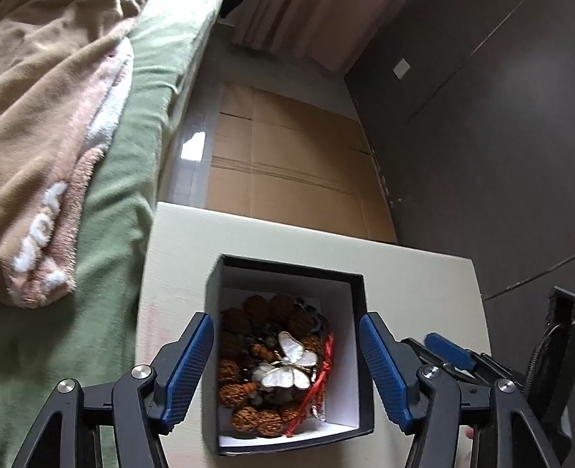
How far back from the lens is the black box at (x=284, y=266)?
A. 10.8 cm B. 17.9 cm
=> B
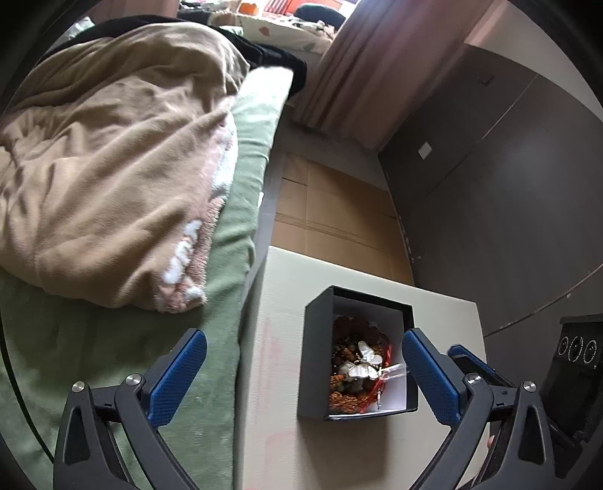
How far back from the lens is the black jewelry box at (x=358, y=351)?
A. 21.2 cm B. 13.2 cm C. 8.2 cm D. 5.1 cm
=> A
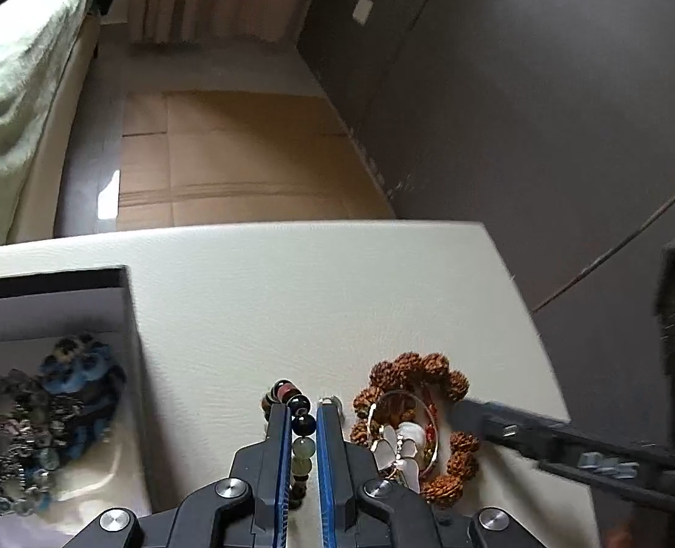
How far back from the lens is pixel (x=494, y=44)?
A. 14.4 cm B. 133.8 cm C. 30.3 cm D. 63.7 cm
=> D
